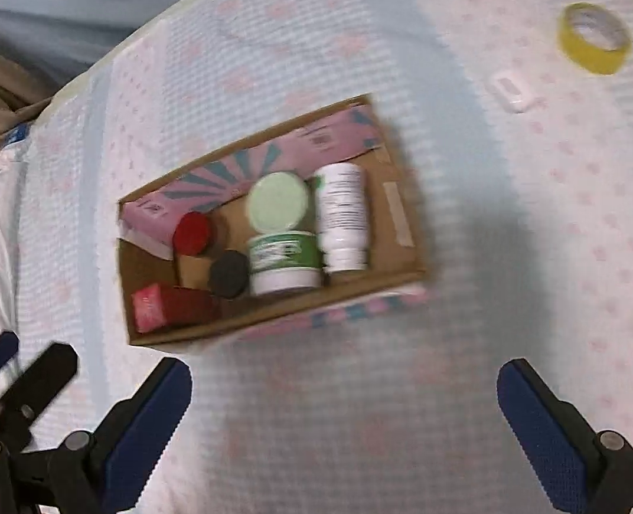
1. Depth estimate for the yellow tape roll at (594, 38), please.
28.8 cm
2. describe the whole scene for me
an open cardboard box with pink and blue printed flaps sits on a pale checked and floral sheet, holding a few containers and a little red carton. a roll of yellow tape and a small white item lie off to the right. dark gripper fingers with blue pads reach in from the bottom corners.
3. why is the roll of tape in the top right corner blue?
it isn't blue, it's yellow
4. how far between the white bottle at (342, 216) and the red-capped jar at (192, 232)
17.8 cm
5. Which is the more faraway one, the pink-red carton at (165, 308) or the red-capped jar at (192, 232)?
The red-capped jar
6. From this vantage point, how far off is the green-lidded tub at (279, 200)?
36.1 cm
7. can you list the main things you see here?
open cardboard box, bottles and jars, small carton, tape roll, patterned sheet, gripper fingers
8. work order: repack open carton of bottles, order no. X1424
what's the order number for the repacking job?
X1424
